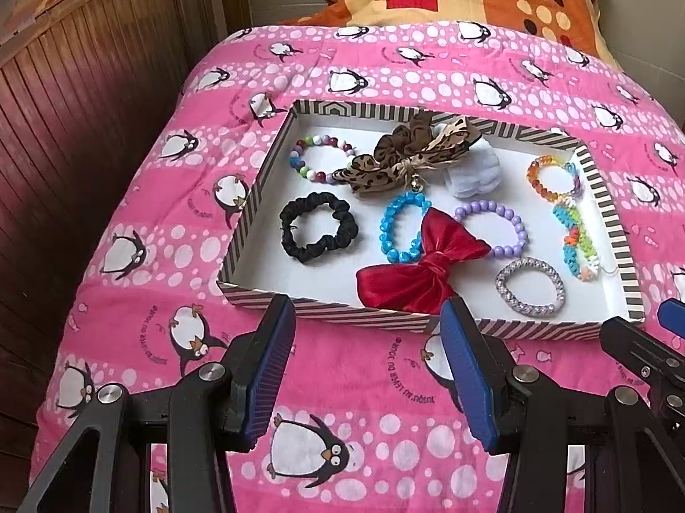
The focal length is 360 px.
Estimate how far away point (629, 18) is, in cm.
62.6
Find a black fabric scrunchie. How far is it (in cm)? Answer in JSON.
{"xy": [317, 235], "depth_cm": 29.8}
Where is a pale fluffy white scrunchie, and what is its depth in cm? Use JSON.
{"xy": [473, 178], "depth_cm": 30.8}
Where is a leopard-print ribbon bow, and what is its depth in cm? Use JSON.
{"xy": [407, 159], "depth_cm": 32.8}
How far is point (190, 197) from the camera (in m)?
0.310
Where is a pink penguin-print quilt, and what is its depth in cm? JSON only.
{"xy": [371, 422], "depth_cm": 20.7}
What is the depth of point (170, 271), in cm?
26.7
